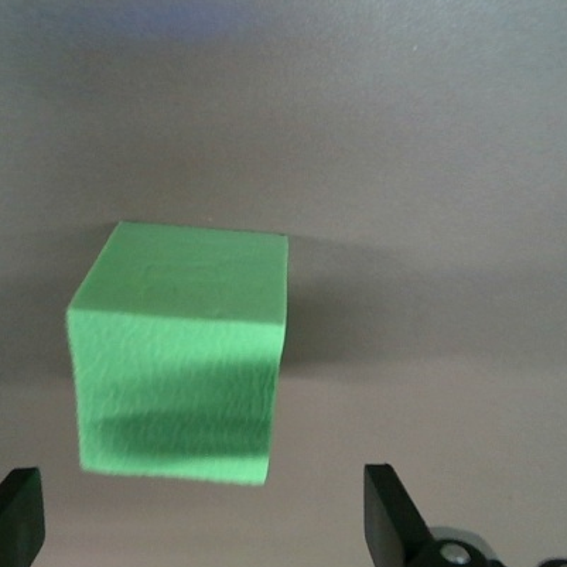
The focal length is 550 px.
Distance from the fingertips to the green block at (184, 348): 4.2 centimeters.
